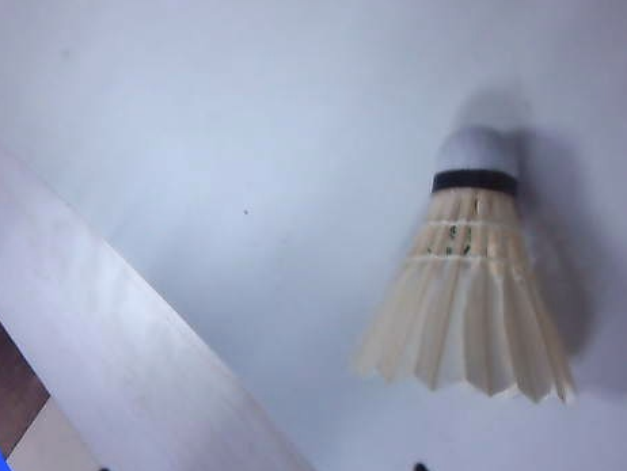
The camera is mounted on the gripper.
Query: Where along the depth axis is the spot at (247,421), counting from the camera? No need to be exact.
Result: Approximately 13 inches.
Query: Compute the depth of the spot at (6,181) in camera coordinates. No need to be exact.
Result: Approximately 17 inches.
Query: Checking: how far is the spot at (223,466) from the spot at (6,181)? No need to be exact.
Result: Approximately 10 inches.
Query: I need the actual distance from the spot at (519,310) to the spot at (213,410), not the on-screen one. No need to be exact.
Result: Approximately 9 inches.
